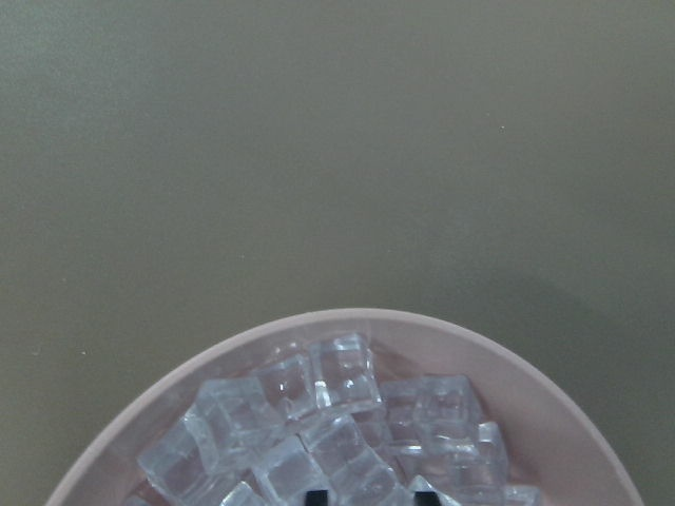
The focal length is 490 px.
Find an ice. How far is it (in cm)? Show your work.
Pixel: (345, 385)
Edges: (336, 339), (350, 411)
Apparent size = √((350 - 336)² + (411 - 339)²) = 73 px
Real size ≈ 2.8 cm
Depth = focal length · real size / apparent size = 490 · 2.8 / 73 = 18.8 cm
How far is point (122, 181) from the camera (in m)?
0.255
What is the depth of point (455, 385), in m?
0.201
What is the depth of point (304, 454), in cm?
17.2
